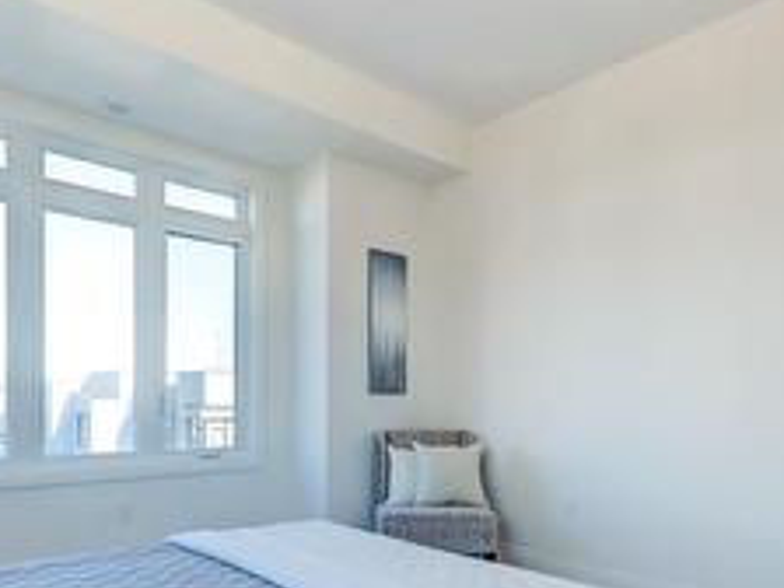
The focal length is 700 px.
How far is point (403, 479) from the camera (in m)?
4.129
